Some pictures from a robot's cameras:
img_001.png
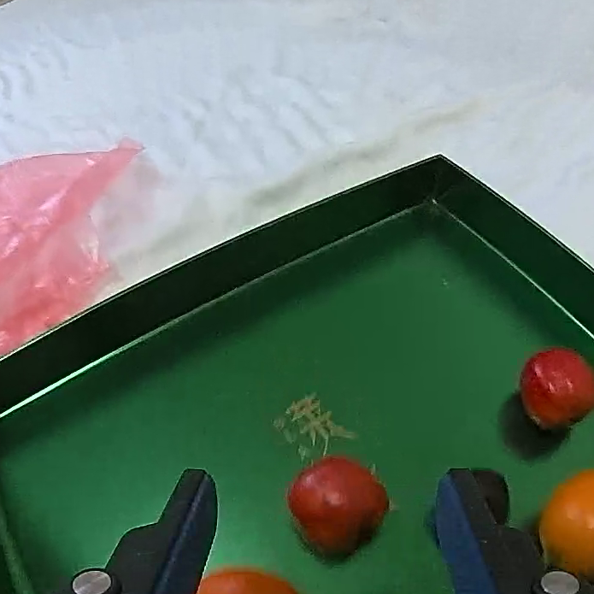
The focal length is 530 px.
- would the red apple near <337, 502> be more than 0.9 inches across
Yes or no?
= yes
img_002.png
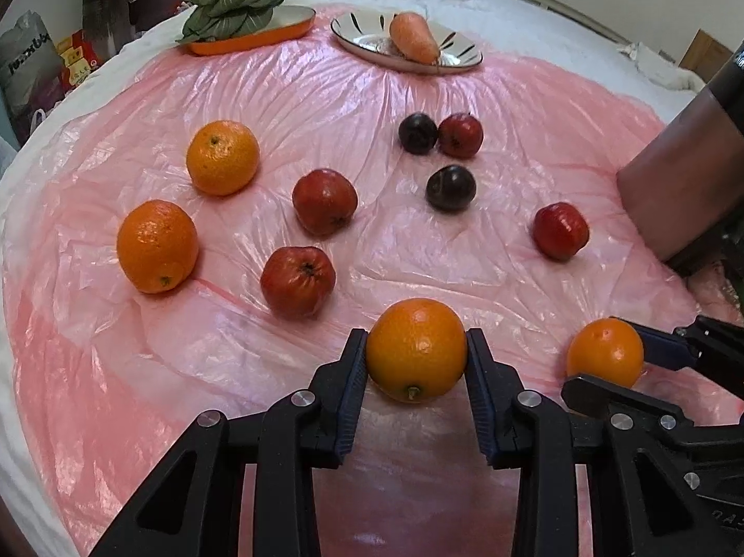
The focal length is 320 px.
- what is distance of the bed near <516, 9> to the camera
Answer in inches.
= 29.2
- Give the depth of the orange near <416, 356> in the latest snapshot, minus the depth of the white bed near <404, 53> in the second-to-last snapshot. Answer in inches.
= -13.6
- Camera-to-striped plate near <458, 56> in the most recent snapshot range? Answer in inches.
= 14.2
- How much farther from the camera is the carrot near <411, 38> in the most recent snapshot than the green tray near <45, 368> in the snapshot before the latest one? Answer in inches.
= 2.1
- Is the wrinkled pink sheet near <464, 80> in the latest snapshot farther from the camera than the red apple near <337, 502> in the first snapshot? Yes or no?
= yes
